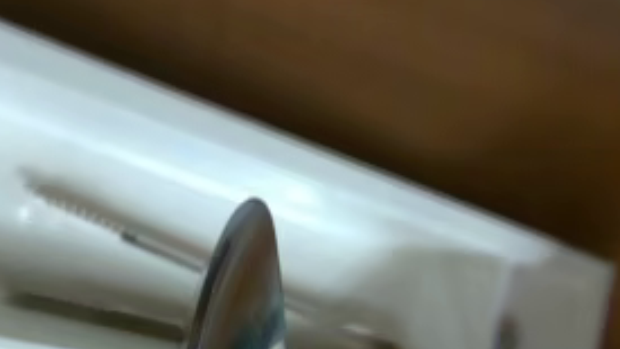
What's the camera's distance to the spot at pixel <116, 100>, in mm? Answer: 284 millimeters.
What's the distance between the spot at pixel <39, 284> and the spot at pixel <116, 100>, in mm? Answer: 96 millimeters.
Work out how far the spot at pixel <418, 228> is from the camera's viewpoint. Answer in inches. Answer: 15.9 inches.
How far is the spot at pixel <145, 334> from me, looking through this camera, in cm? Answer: 34.5 centimeters.
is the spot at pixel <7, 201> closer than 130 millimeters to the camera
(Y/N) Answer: N.
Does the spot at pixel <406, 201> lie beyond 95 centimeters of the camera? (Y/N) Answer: N.
